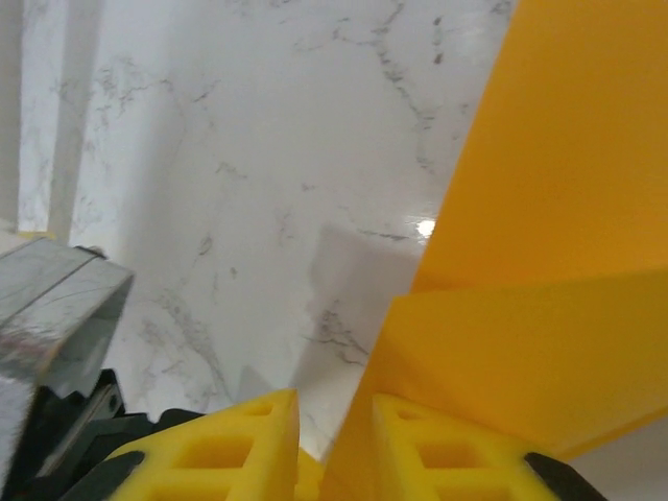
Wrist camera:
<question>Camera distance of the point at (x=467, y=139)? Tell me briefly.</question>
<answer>It's roughly 10.0 cm from the lens.</answer>
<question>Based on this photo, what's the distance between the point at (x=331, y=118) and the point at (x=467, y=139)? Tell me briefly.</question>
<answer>Just about 5.2 cm.</answer>
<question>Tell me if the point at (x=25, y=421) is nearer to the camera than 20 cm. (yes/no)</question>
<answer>Yes</answer>
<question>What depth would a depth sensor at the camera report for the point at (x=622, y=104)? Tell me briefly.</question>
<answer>7.7 cm, roughly.</answer>
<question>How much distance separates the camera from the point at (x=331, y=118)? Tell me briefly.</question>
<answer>Somewhere near 13.7 cm.</answer>
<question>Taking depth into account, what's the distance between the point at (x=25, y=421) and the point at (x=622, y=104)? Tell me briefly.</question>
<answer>Straight line: 13.2 cm.</answer>
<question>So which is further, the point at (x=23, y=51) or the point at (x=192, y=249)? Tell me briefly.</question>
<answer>The point at (x=23, y=51), it's more distant.</answer>
